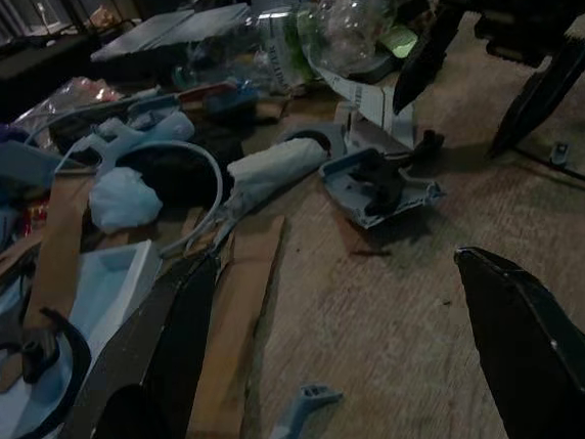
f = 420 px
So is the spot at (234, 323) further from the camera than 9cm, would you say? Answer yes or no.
Yes
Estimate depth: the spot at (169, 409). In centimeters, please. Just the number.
7.4
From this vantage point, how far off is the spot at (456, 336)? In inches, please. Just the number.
7.2
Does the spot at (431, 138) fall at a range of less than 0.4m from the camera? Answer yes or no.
Yes
